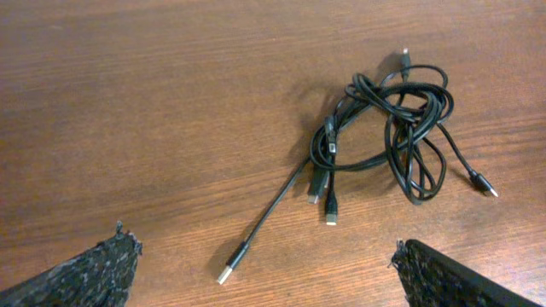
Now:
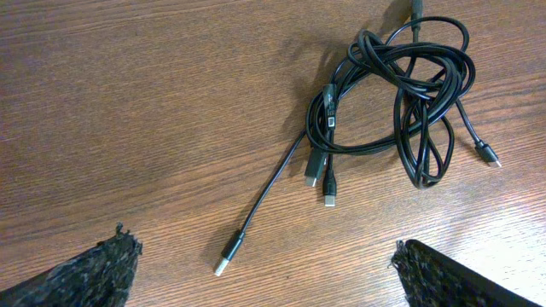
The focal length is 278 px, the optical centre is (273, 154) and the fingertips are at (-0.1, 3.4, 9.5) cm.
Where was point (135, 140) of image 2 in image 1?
[159, 158]
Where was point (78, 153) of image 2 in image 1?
[108, 167]
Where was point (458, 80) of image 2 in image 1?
[439, 107]
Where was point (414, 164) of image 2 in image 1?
[404, 174]
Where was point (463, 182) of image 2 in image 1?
[462, 211]
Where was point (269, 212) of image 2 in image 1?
[273, 229]
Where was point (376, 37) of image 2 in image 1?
[370, 81]
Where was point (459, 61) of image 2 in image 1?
[439, 94]
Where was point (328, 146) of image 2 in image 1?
[329, 166]
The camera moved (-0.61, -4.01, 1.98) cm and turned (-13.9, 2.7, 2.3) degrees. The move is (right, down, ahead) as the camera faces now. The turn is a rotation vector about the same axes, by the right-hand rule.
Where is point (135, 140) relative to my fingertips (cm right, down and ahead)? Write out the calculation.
In image 1: (159, 158)
Lens distortion: small
With the camera's turn undone = (159, 158) rotated by (13.9, -2.7, -2.3) degrees = (139, 94)
Disparity in y = 94 - 140 = -46 px
Pixels from centre = 94 - 154 = -60 px
Depth = (focal length * move down - pixels from centre * move ahead) / disparity = (278 * (-4.01) - (-60) * 1.98) / (-46) = (-1114.78 - (-118.8)) / (-46) = -995.98 / (-46) = 21.7 cm
Right of the camera = (x - centre x) * depth / focal length = (135 - 273) * 21.7 / 278 = -10.8 cm
Down from the camera = (y - centre y) * depth / focal length = (140 - 154) * 21.7 / 278 = -1.1 cm
Offset = (right, down, depth) - fingertips = (-10.8, -1.1, 21.7) - (-0.1, 3.4, 9.5) = (-10.7, -4.5, 12.2) cm
Between the fingers? no
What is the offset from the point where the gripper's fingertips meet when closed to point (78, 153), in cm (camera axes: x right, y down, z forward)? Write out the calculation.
In image 1: (108, 167)
Lens distortion: small
With the camera's turn undone = (108, 167) rotated by (13.9, -2.7, -2.3) degrees = (86, 105)
Disparity in y = 105 - 153 = -48 px
Pixels from centre = 105 - 154 = -49 px
Depth = (focal length * move down - pixels from centre * move ahead) / disparity = (278 * (-4.01) - (-49) * 1.98) / (-48) = (-1114.78 - (-97.02)) / (-48) = -1017.76 / (-48) = 21.2 cm
Right of the camera: about -15.0 cm
Down from the camera: about 0.0 cm
Offset = (right, down, depth) - fingertips = (-15.0, 0.0, 21.2) - (-0.1, 3.4, 9.5) = (-14.9, -3.4, 11.7) cm
Between the fingers? no
